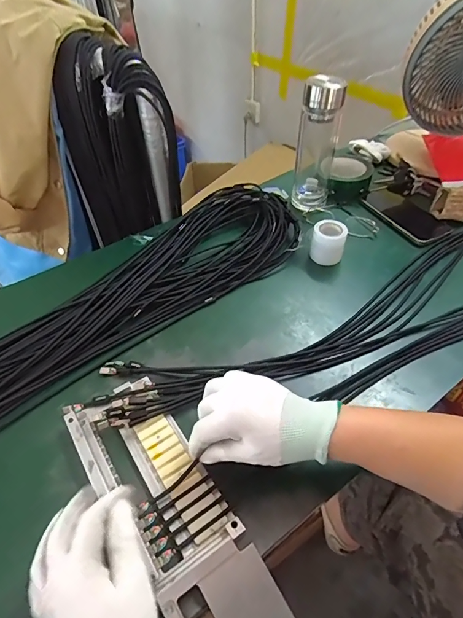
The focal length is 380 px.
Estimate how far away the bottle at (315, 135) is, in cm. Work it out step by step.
Opposite edges: (325, 74), (305, 212)
Actual span ≈ 24.2 cm
Span in the image = sqrt((325 - 305)^2 + (212 - 74)^2) = 139 px
Distance = focal length * actual span / span in the image = 380 * 24.2 / 139 = 66.2 cm
